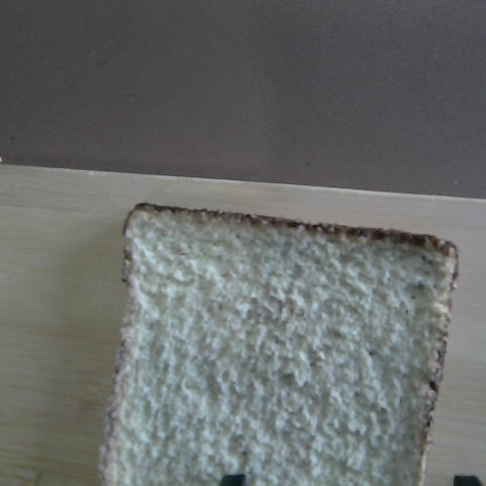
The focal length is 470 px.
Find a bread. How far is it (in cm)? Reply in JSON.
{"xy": [280, 356], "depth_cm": 15.4}
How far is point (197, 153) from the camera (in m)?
0.187
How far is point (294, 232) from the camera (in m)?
0.156
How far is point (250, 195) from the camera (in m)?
0.174
